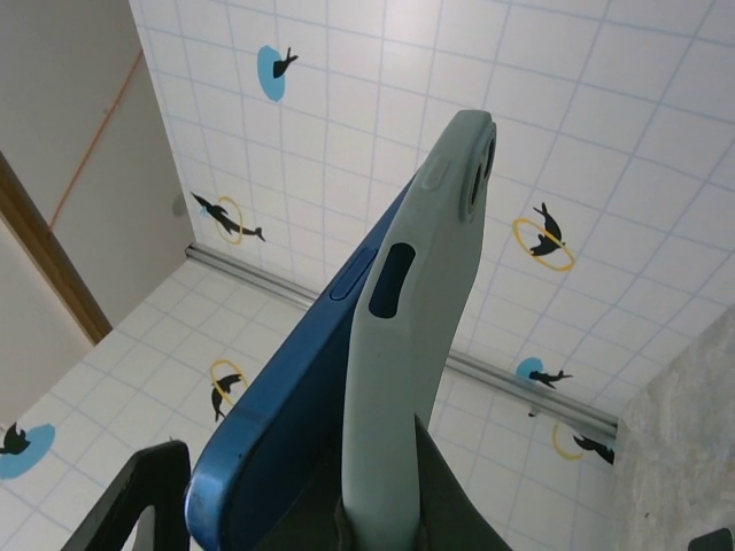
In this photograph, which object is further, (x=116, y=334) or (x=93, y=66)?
(x=93, y=66)

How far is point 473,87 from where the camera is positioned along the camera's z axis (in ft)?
1.764

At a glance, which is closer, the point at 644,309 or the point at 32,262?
the point at 644,309

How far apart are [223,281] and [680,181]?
33.51 inches

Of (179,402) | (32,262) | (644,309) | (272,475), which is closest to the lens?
(272,475)

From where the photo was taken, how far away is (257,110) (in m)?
0.706

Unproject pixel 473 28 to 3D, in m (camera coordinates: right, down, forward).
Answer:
(0.113, -0.275, 0.495)

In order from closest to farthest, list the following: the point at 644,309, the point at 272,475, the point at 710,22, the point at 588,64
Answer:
1. the point at 272,475
2. the point at 710,22
3. the point at 588,64
4. the point at 644,309

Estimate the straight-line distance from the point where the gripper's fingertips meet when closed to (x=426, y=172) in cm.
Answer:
7.1

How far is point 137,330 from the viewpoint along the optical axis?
2.968 ft

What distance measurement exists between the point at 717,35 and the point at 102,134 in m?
2.079

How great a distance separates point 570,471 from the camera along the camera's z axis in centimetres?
77.6

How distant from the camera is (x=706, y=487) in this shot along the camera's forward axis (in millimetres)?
468

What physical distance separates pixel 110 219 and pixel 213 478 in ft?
7.565

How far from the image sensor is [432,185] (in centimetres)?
12.0

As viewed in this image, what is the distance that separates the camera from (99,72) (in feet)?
5.720

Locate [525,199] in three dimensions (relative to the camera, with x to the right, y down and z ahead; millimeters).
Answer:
(208, -104, 607)

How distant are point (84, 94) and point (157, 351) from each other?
1395mm

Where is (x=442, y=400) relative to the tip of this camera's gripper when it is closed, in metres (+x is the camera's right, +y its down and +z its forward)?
(0.132, 0.200, 0.756)

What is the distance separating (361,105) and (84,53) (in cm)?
160.3

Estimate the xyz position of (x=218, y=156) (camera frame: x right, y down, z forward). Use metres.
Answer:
(-0.278, -0.217, 0.814)

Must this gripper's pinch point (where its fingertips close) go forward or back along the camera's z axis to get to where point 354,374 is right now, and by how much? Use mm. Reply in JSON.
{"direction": "back", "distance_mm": 17}

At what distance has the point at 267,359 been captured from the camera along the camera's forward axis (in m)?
0.883

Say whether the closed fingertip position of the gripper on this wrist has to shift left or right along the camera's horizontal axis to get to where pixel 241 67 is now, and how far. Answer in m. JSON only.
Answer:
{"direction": "left", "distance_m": 0.196}

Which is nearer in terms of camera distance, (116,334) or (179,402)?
(179,402)

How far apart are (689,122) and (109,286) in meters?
2.382

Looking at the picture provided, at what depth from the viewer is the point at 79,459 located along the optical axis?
2.409ft
